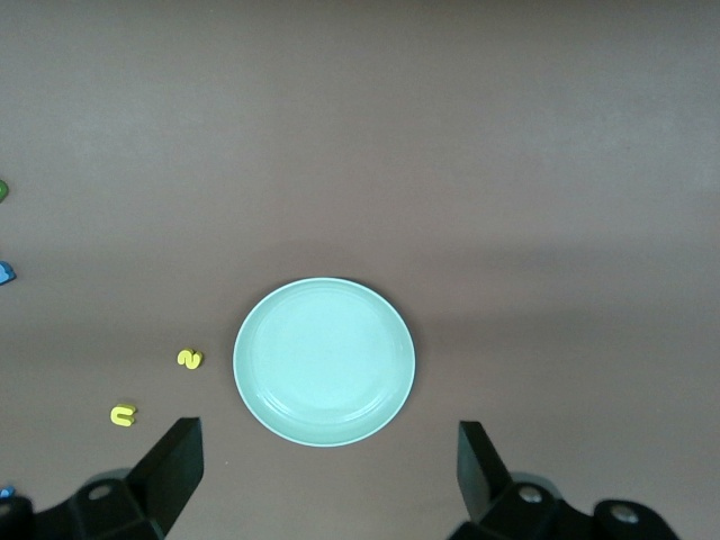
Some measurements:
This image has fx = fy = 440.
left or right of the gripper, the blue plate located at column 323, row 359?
left

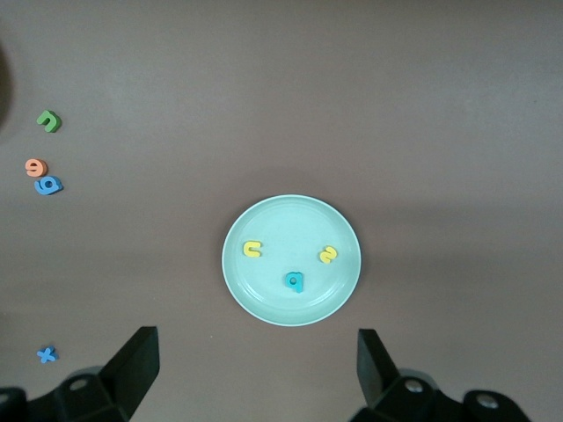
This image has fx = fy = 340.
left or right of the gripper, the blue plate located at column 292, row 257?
right

